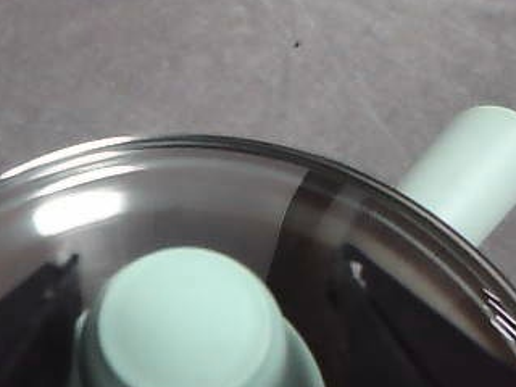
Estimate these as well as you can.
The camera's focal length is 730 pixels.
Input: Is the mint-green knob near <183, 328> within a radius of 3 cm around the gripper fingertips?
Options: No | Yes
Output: Yes
